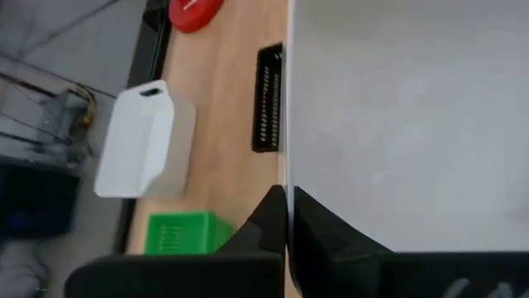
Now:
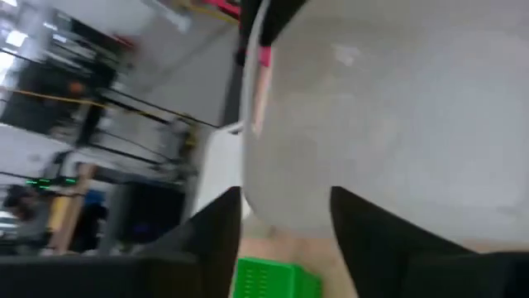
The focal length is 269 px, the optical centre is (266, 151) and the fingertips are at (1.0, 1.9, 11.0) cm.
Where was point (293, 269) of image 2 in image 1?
[207, 217]
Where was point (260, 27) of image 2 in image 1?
out of view
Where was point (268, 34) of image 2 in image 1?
out of view
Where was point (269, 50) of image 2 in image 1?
out of view
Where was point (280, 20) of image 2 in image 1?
out of view
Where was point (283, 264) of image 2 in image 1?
[197, 213]
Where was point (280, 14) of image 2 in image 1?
out of view
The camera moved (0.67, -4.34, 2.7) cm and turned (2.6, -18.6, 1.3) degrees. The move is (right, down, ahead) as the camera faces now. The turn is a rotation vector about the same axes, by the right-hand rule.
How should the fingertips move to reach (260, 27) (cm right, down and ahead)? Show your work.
In image 1: out of view, so can't triangulate
Estimated depth: about 12.0 cm
Right of the camera = (x - centre x) * depth / focal length = (260 - 266) * 12.0 / 269 = -0.3 cm
Down from the camera = (y - centre y) * depth / focal length = (27 - 151) * 12.0 / 269 = -5.5 cm
Offset = (right, down, depth) - fingertips = (-0.3, -5.5, 12.0) - (1.0, 1.9, 11.0) = (-1.3, -7.4, 1.0) cm
If I closed now, would that point be between the fingertips? no
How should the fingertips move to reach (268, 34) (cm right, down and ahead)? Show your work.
In image 1: out of view, so can't triangulate
Estimated depth: about 12.3 cm
Right of the camera = (x - centre x) * depth / focal length = (268 - 266) * 12.3 / 269 = 0.1 cm
Down from the camera = (y - centre y) * depth / focal length = (34 - 151) * 12.3 / 269 = -5.3 cm
Offset = (right, down, depth) - fingertips = (0.1, -5.3, 12.3) - (1.0, 1.9, 11.0) = (-0.9, -7.2, 1.3) cm
If I closed now, would that point be between the fingertips? no
